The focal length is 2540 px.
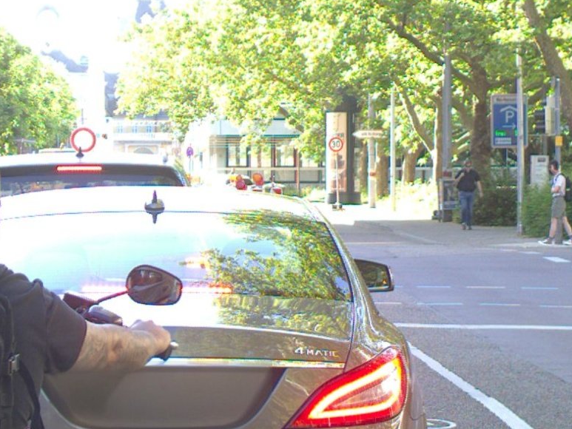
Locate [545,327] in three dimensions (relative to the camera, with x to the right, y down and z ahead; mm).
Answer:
(2540, 1095, 24968)

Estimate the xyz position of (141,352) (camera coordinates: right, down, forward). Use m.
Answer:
(-0.32, 0.30, 5.55)

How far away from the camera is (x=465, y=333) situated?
23.8m

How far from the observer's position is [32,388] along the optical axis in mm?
4911

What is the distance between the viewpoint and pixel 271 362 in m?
8.06

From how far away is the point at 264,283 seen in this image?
872 cm

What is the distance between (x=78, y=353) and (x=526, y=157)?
2685 inches

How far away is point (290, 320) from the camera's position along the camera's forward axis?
8285mm

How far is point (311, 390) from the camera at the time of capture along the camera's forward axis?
7.97 meters

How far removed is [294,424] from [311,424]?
0.08 meters

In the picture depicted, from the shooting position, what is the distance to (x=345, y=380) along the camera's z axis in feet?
26.4

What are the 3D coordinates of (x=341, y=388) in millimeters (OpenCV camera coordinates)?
(176, 551, 8079)

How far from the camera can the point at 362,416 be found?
8044 mm

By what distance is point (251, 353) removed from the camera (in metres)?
8.02
